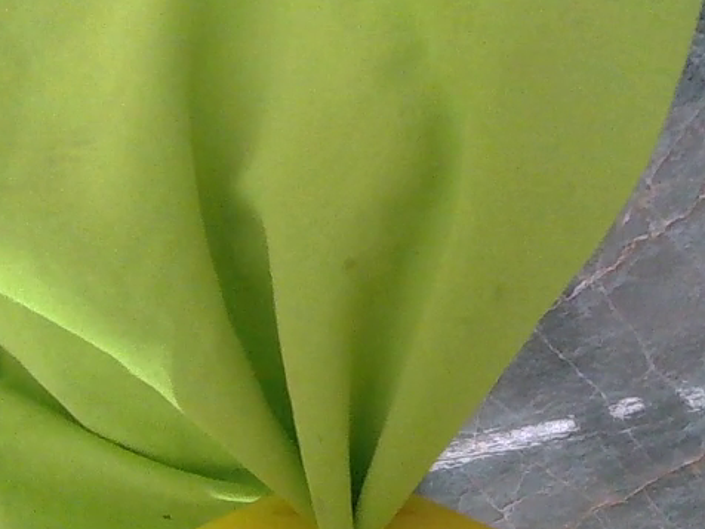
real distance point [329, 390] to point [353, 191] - 3.7 centimeters
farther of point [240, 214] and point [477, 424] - Point [477, 424]
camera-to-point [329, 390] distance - 9.3 centimeters
